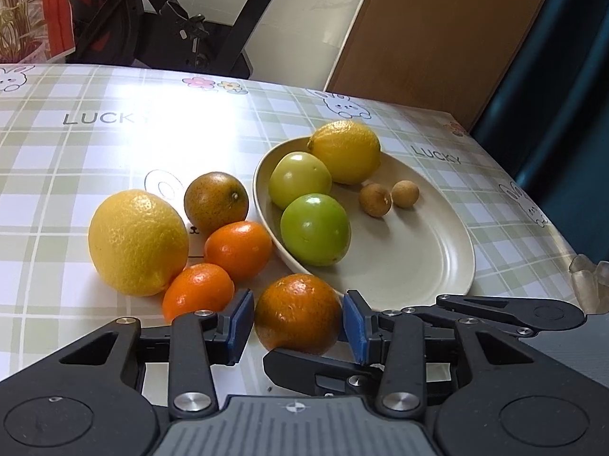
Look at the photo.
In this photo, which edge of the yellow fruit at x=136, y=234 faces toward the green fruit at x=315, y=228: left or right? Right.
Working leftmost-first in the camera view, which should be grasped before the other, the green fruit at x=315, y=228 or the yellow fruit at x=136, y=234? The yellow fruit.
